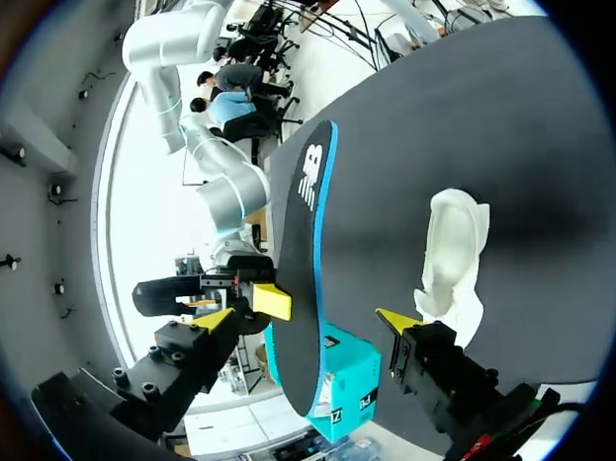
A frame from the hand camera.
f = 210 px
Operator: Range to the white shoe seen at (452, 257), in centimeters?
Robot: Maybe 25.8 cm.
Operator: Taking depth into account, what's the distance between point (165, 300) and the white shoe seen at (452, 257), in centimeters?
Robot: Somewhere around 216.9 cm.
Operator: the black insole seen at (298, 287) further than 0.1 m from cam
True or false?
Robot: true
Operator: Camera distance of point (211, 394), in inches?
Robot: Close to 92.6 in.
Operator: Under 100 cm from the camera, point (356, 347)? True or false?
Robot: true
